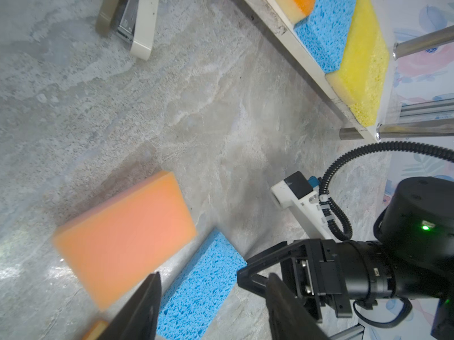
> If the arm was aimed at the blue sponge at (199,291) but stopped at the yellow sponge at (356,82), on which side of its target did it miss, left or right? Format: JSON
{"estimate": "right"}
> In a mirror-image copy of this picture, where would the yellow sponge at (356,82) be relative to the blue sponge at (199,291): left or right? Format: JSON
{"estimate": "left"}
